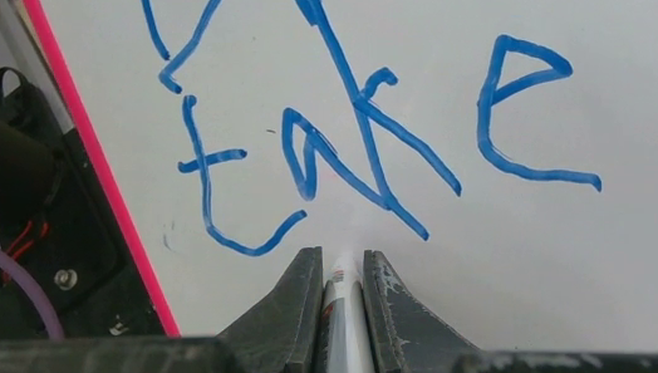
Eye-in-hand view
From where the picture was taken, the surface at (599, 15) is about 14 cm away.
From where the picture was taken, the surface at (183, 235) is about 20 cm away.
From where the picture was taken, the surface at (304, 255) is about 14 cm away.
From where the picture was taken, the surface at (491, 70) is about 15 cm away.
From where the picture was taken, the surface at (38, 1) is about 17 cm away.
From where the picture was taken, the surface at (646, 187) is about 15 cm away.
